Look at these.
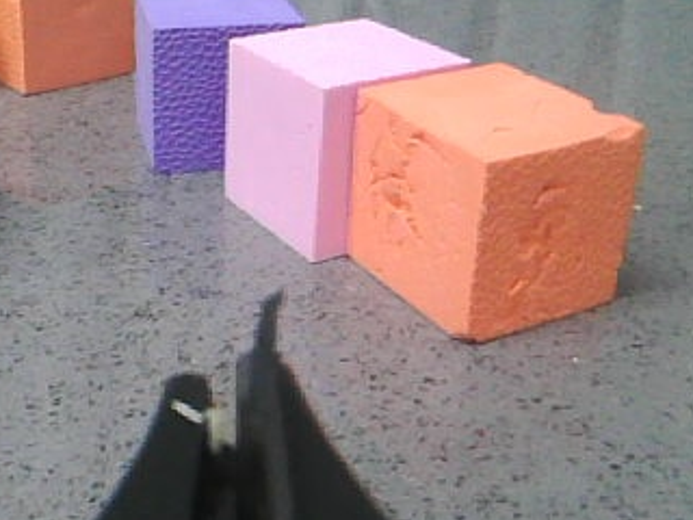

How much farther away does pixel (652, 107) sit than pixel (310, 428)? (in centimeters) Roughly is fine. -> 41 centimetres.
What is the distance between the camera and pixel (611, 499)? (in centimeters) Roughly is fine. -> 27 centimetres.
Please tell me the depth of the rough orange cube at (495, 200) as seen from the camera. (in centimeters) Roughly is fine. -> 30 centimetres.
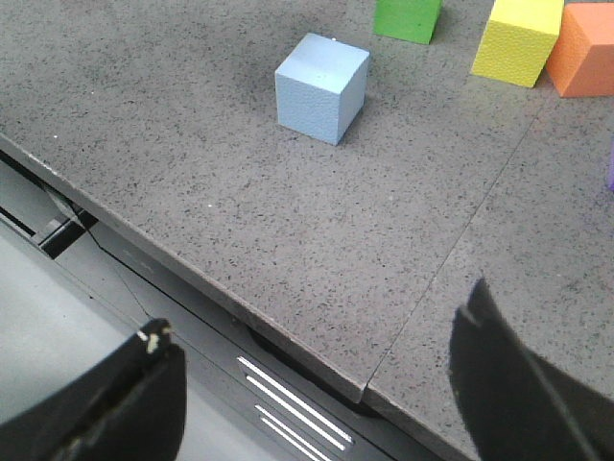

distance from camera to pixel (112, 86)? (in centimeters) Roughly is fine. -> 46 centimetres.
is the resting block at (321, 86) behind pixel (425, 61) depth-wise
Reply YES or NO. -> NO.
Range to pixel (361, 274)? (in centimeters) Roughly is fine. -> 35 centimetres.
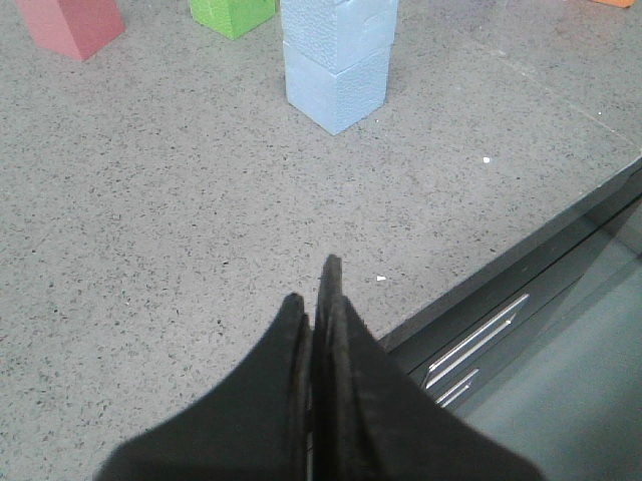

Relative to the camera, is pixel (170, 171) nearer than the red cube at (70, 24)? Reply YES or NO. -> YES.
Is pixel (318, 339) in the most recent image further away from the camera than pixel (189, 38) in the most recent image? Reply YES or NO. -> NO.
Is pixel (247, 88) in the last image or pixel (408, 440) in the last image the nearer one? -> Pixel (408, 440) in the last image.
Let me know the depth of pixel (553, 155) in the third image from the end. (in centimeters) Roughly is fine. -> 30 centimetres.
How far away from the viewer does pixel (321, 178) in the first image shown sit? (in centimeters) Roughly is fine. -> 34 centimetres.
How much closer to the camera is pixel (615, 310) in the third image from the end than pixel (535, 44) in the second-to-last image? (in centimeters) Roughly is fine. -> 8 centimetres.
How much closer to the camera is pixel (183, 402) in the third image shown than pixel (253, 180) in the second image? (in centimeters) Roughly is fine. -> 13 centimetres.
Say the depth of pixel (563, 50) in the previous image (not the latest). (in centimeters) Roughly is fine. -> 44 centimetres.
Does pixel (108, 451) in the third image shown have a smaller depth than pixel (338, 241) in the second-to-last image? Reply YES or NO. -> YES.
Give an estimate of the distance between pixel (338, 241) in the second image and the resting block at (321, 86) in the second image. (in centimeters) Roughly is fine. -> 12 centimetres.
